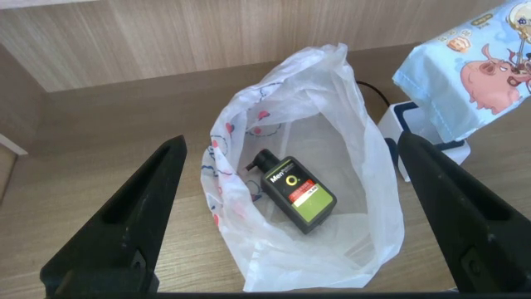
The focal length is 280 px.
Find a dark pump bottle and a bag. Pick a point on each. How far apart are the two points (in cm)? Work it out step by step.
Dark pump bottle: at (294, 188), depth ≈ 37.0 cm
Bag: at (295, 115), depth ≈ 46.6 cm
Gap in the image plane ≈ 11.1 cm
Depth gap = 46.6 − 37.0 = 9.6 cm
Straight-line distance = √(gap in the image plane² + depth gap²) = √(11.1² + 9.6²) = 14.7 cm
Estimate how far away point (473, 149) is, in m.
0.459
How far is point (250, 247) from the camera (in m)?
0.288
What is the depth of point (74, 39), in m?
0.427
